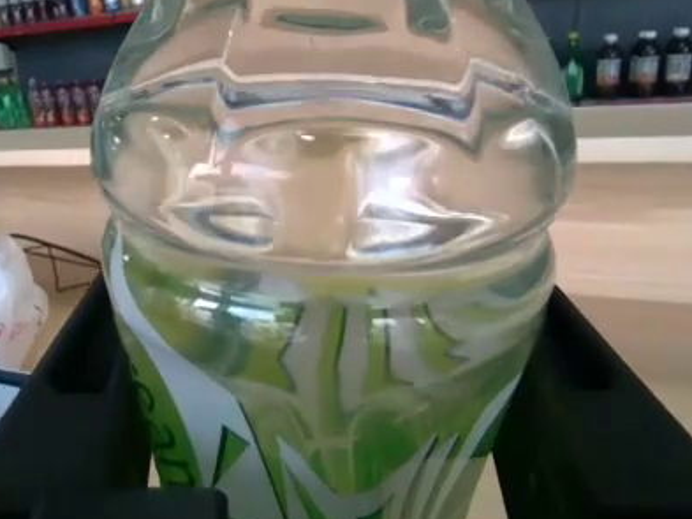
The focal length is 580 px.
1. Which is nearest the camera out of the spot at pixel (590, 224) and the spot at pixel (81, 83)?
Options: the spot at pixel (81, 83) | the spot at pixel (590, 224)
the spot at pixel (590, 224)
2. Which is nearest the camera out of the spot at pixel (552, 472) and the spot at pixel (625, 182)?
Options: the spot at pixel (625, 182) | the spot at pixel (552, 472)
the spot at pixel (552, 472)
3. Which is nearest the camera out of the spot at pixel (18, 74) and the spot at pixel (638, 445)?
Options: the spot at pixel (18, 74) | the spot at pixel (638, 445)
the spot at pixel (638, 445)
4. i need the depth for the spot at pixel (608, 419)
Options: 3.8 cm | 7.7 cm
7.7 cm
5. Measure the straight-line distance from the spot at pixel (590, 224) to the spot at pixel (638, 445).
Options: 48.6 cm | 22.3 cm
48.6 cm
6. Now find how far the spot at pixel (608, 419) is from the spot at pixel (552, 472).
1.0 cm
7. Measure the spot at pixel (81, 83) to the spot at pixel (18, 74), straight line.
Options: 7.6 cm | 76.0 cm | 35.2 cm | 16.3 cm
35.2 cm
